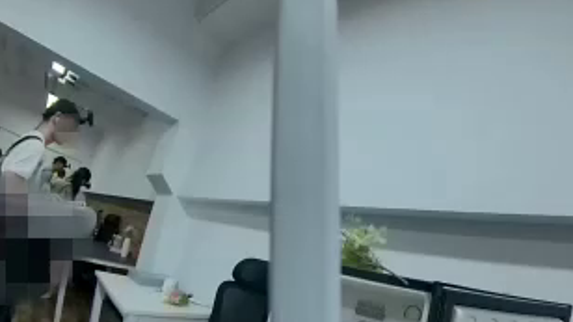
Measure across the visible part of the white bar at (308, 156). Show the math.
Real size ~ 1.7 cm
Edge pixels: (272, 156), (337, 156)
Size in the image = 337 - 272 = 65 px
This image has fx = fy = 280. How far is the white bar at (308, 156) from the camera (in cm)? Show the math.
Depth = focal length * real size / size in the image = 280 * 1.7 / 65 = 7.3 cm
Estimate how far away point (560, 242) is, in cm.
77.1
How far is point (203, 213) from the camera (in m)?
2.02
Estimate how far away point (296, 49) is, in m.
0.07
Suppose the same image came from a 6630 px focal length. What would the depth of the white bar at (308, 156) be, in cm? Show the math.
Depth = focal length * real size / size in the image = 6630 * 1.7 / 65 = 173.4 cm
